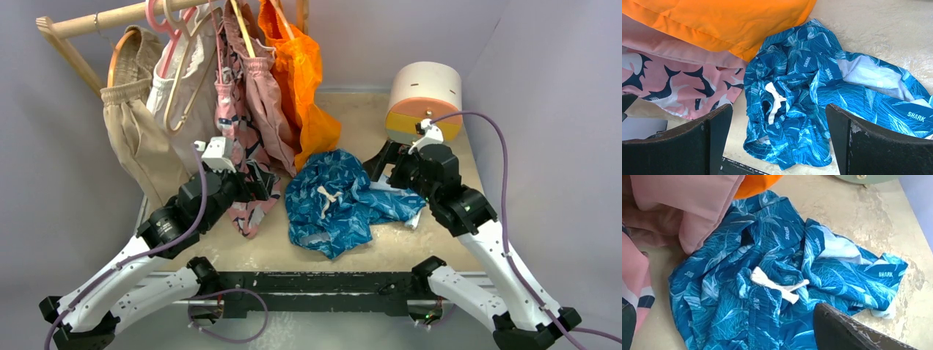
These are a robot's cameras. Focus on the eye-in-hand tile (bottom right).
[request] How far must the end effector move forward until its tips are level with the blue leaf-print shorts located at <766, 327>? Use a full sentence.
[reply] The remaining forward travel before the fingers are even with the blue leaf-print shorts located at <766, 327> is 4.4 in.
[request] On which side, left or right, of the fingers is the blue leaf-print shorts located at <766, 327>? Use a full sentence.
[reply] For alignment with the blue leaf-print shorts located at <766, 327>, the direction of travel is right.
